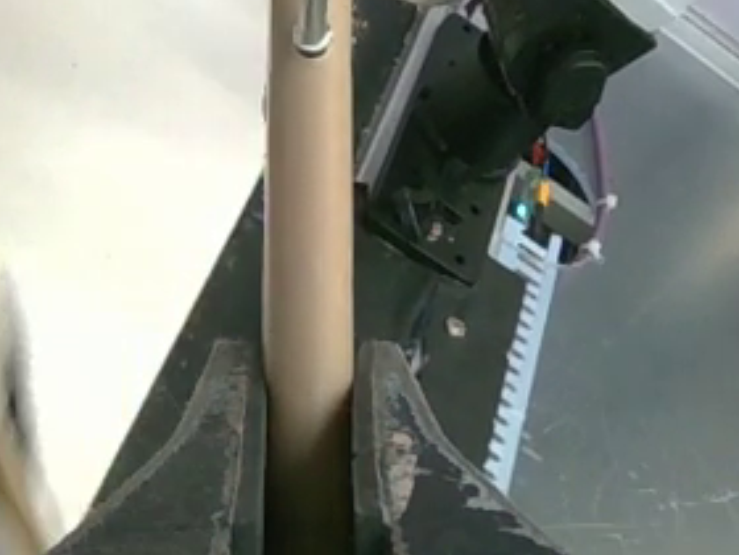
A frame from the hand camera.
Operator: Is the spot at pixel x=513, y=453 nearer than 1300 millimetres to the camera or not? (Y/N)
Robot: Y.
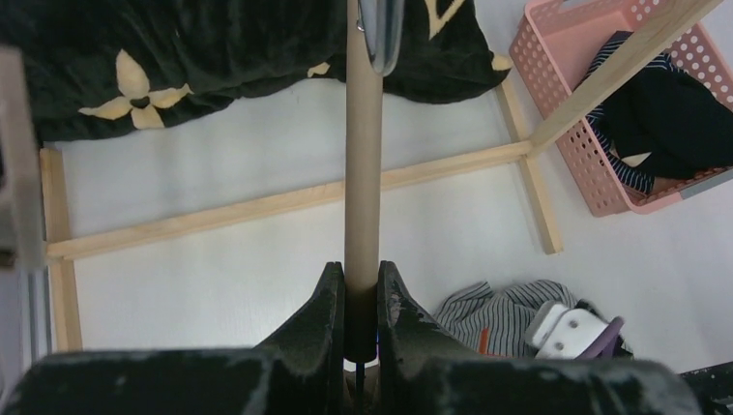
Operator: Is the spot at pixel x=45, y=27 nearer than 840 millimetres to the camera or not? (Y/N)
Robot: Y.
